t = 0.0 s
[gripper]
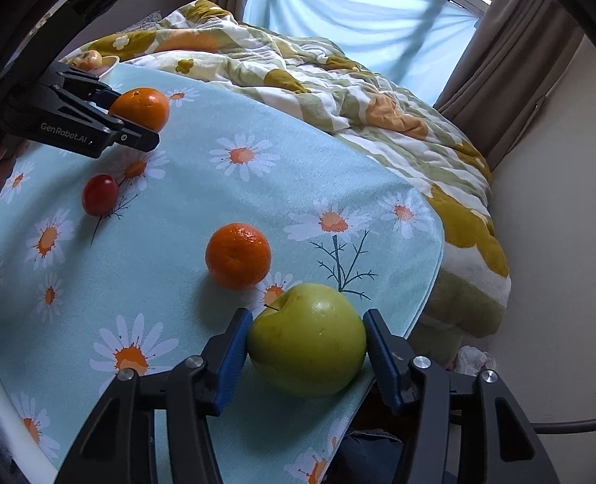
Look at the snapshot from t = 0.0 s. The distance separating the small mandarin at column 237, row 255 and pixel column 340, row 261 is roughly 3.0 in.
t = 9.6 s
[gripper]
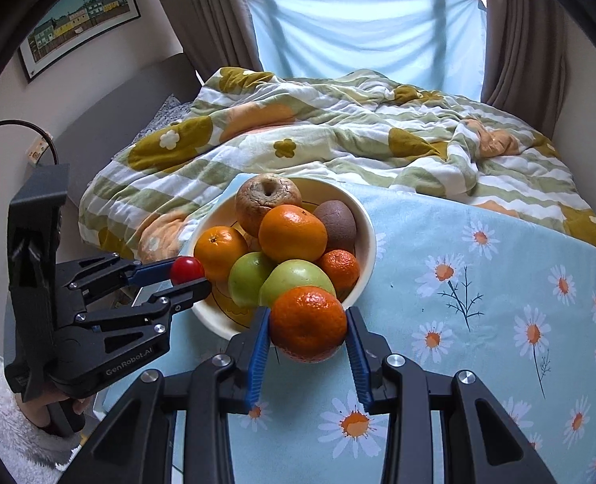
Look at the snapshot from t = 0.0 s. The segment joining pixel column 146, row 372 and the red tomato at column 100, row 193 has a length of 4.9 in.
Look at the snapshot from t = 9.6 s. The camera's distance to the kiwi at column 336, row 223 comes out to 8.9 in.
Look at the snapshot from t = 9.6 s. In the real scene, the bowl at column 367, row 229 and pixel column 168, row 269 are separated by 7.3 in, point to point.
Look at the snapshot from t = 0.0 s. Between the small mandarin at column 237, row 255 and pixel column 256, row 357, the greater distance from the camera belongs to the small mandarin at column 237, row 255.
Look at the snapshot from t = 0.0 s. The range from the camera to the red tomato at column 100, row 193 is 5.1 in.
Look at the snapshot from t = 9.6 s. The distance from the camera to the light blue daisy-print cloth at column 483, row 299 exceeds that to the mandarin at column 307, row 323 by 3.4 in.
